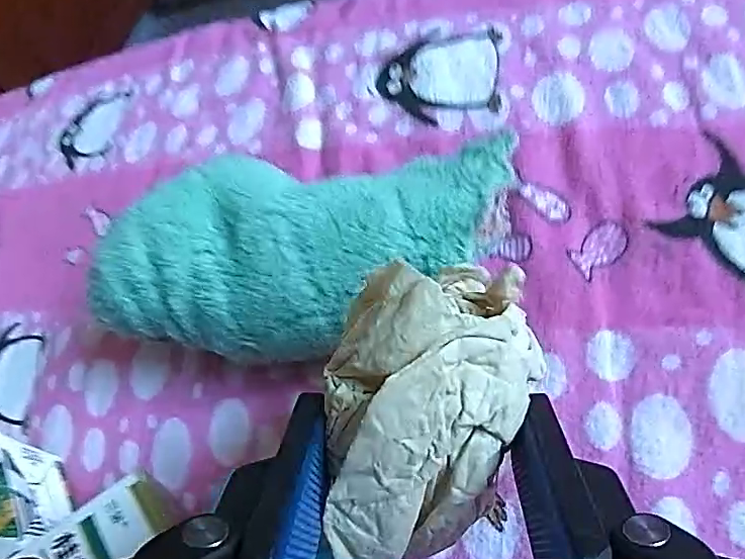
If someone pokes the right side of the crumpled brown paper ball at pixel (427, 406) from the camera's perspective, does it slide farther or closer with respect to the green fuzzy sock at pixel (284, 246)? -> closer
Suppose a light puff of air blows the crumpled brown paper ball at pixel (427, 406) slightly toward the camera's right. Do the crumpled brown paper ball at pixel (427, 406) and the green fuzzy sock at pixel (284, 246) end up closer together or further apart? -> further apart
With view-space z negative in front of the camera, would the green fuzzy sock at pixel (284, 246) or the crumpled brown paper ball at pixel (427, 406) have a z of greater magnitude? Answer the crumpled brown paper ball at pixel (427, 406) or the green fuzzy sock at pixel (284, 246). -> the green fuzzy sock
